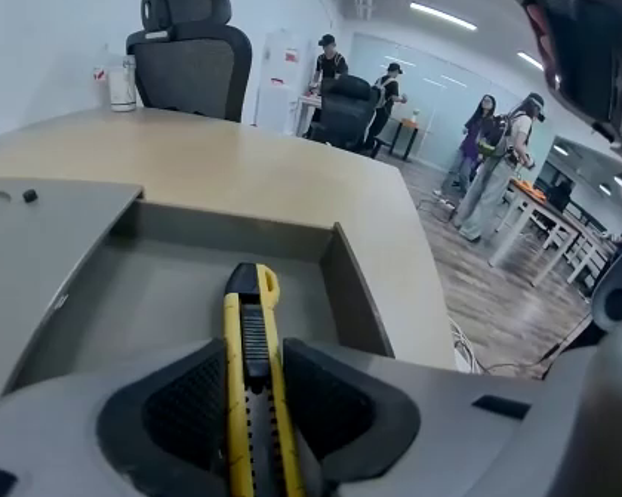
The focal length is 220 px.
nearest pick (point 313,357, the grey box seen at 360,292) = Point 313,357
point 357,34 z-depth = 350.3 cm
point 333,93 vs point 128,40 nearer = Point 128,40
